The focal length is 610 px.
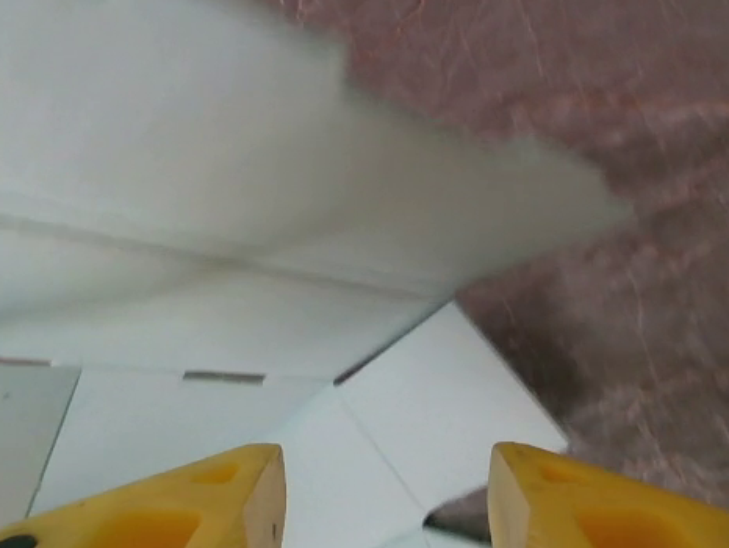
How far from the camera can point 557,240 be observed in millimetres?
122

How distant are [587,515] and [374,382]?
8.6 cm

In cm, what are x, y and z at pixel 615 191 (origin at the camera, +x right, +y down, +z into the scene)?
(4.9, -1.6, 11.7)

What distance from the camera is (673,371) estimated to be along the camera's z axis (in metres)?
0.11

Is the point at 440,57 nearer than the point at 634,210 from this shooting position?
No

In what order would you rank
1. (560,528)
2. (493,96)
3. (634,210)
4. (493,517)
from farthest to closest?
(493,96), (634,210), (493,517), (560,528)

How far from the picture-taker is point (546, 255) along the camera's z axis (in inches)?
4.98

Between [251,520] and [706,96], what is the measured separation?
0.10 meters

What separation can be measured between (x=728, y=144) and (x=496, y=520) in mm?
75

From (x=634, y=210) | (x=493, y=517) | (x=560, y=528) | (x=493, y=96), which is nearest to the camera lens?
(x=560, y=528)

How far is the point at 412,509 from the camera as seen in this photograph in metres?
0.15

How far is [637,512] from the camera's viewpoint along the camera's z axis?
0.07 meters

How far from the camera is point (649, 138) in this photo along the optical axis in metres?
0.11

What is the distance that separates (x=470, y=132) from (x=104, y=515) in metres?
0.11

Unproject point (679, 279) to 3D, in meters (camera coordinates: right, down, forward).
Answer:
(0.058, 0.001, 0.109)

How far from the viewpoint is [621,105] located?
11.6 cm

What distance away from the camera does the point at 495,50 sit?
135 millimetres

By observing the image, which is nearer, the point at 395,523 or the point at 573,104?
the point at 573,104

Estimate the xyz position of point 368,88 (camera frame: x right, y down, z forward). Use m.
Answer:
(0.001, -0.049, 0.161)

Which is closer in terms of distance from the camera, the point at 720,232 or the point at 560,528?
the point at 560,528

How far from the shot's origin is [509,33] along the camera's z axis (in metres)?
0.13

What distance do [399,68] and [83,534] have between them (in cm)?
12.4
